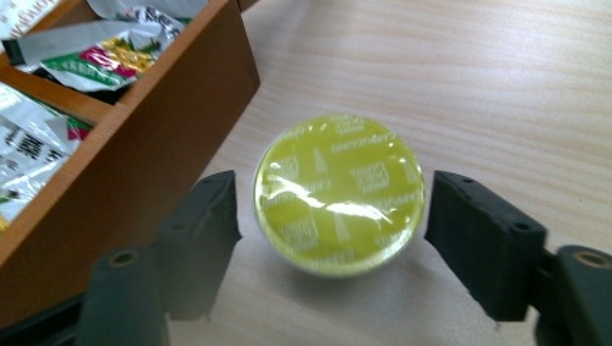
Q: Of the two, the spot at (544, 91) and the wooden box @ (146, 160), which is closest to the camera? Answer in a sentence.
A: That would be the wooden box @ (146, 160).
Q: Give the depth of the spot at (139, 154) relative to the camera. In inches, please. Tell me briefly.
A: 4.2in from the camera.
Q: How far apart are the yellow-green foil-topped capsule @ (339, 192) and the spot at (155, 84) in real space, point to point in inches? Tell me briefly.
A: Just about 2.8in.
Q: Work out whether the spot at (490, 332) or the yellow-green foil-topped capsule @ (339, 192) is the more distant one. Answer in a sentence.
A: The spot at (490, 332) is the more distant one.
